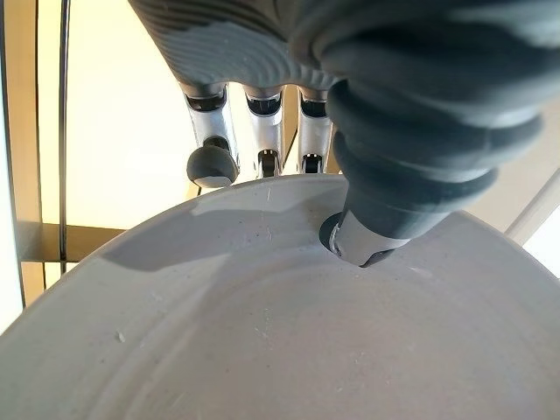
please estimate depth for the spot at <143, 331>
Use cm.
About 9.8 cm from the camera.
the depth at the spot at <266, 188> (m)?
Roughly 0.104 m.
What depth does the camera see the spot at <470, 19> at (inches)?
Estimated at 1.6 in.
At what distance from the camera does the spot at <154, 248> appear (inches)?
The spot at <154, 248> sits about 3.8 in away.
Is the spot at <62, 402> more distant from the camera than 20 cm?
no
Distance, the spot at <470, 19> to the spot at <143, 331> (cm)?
Roughly 11.8 cm in a straight line.
